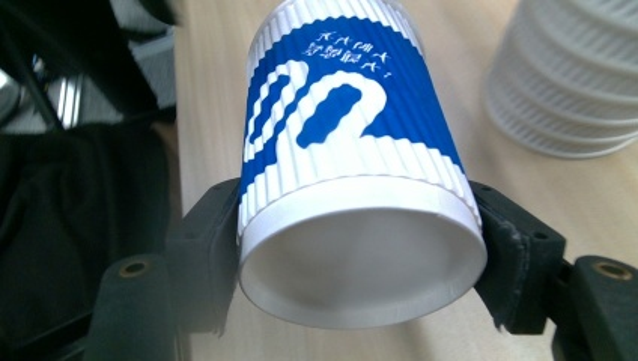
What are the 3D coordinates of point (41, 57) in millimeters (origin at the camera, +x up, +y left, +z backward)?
(390, 884, -1036)

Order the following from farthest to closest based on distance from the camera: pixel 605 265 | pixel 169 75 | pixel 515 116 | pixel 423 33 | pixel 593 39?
pixel 169 75 → pixel 423 33 → pixel 515 116 → pixel 593 39 → pixel 605 265

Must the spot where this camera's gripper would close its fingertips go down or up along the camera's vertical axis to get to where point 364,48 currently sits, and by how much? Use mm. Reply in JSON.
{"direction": "up", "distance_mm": 37}

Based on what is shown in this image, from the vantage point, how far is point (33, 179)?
9.80 inches

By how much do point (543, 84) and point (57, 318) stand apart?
29.4cm

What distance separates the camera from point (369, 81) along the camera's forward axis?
0.071m

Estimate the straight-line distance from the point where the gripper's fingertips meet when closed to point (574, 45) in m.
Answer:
0.099

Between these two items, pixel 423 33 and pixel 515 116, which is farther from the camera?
pixel 423 33

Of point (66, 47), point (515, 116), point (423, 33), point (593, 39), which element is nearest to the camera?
point (593, 39)

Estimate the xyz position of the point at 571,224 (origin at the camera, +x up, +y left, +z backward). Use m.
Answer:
(-0.021, -0.117, -0.150)

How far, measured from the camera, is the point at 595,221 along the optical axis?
0.149 m

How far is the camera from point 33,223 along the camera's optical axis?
0.755ft

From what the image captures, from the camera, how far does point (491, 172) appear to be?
0.166 m

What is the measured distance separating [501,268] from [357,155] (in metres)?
0.043

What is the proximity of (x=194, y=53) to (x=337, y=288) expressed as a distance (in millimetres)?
220

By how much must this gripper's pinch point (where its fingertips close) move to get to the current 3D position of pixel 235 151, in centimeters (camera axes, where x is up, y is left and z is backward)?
(2.4, 5.9, -8.4)

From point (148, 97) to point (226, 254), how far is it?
1.432 ft

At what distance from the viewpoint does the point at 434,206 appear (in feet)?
0.198

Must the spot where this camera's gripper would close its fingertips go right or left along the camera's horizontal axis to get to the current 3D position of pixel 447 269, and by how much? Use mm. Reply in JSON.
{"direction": "right", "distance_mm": 21}

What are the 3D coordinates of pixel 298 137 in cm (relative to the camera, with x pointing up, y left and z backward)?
(0.9, 0.4, -6.6)

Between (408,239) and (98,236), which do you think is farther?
(98,236)

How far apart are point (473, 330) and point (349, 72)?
4.95 inches

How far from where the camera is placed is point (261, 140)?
73 mm

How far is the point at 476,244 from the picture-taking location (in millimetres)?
68

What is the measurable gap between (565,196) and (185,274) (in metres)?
0.171

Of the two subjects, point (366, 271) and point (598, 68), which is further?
point (598, 68)

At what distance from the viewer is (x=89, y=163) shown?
0.263 meters
